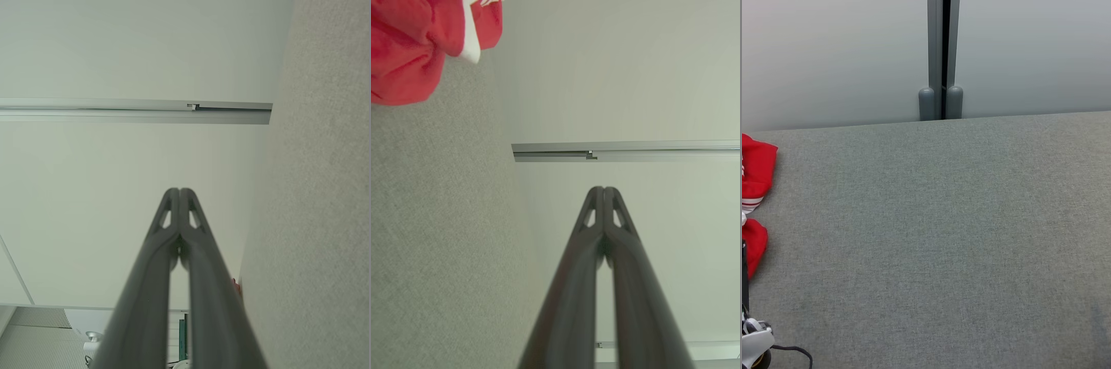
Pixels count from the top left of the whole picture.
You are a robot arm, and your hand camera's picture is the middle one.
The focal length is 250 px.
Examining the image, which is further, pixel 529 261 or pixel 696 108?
pixel 696 108

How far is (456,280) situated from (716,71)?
700 millimetres

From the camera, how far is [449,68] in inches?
11.02

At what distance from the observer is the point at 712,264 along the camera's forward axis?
34.42 inches

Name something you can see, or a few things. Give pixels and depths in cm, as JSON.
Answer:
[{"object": "counter", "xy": [385, 230], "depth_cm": 20.5}]

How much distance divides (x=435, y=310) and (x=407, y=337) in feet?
0.104

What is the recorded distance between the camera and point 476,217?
32.2cm

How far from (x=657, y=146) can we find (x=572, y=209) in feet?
1.140

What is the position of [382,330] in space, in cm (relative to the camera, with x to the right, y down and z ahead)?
(-12.1, 10.4, 20.1)

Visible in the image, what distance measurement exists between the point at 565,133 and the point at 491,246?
0.449 meters

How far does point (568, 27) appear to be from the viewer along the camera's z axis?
58.8cm

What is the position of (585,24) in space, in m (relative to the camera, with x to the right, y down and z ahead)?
(0.068, -0.381, 0.578)

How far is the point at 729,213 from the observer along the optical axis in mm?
757

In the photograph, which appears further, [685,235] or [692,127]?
[685,235]

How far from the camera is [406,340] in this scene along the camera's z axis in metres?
0.220

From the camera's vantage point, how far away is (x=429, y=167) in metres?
0.249

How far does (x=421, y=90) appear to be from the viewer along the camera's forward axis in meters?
0.169

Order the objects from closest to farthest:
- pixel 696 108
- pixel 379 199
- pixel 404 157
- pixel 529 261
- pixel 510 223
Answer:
1. pixel 379 199
2. pixel 404 157
3. pixel 510 223
4. pixel 529 261
5. pixel 696 108
